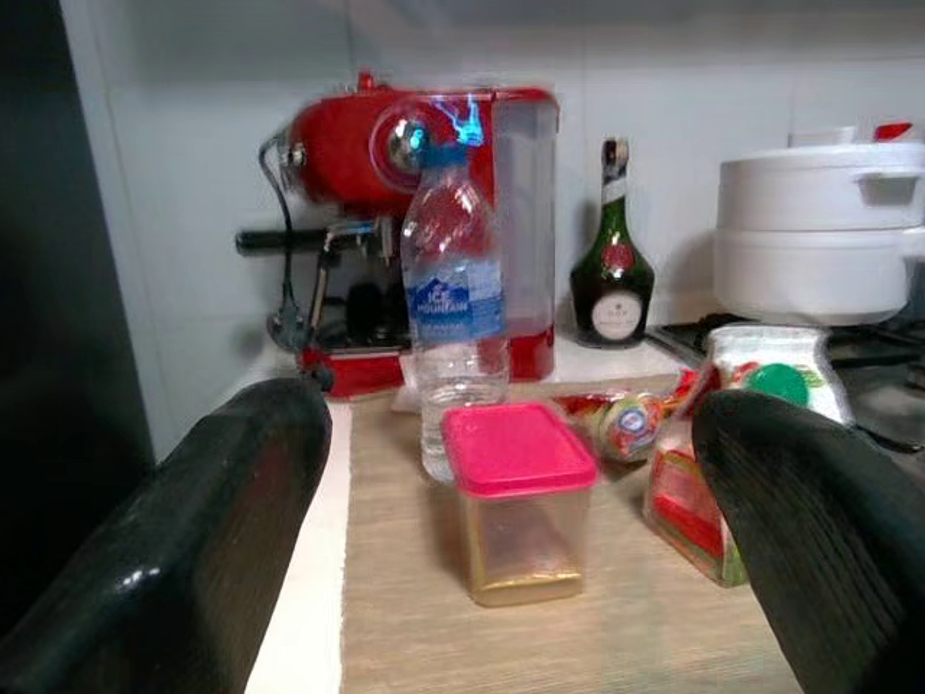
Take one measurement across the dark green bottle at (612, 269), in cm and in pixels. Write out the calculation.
Actual span ≈ 23.6 cm
Endpoints: (612, 138), (612, 346)
Apparent span = 346 - 138 = 208 px
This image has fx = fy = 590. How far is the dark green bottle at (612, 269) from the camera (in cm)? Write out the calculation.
Depth = focal length * actual span / apparent span = 590 * 23.6 / 208 = 66.9 cm
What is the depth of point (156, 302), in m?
0.72
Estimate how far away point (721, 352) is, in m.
0.28
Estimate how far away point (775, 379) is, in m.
0.27
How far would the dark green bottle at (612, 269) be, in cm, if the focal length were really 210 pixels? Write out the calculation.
Depth = focal length * actual span / apparent span = 210 * 23.6 / 208 = 23.8 cm
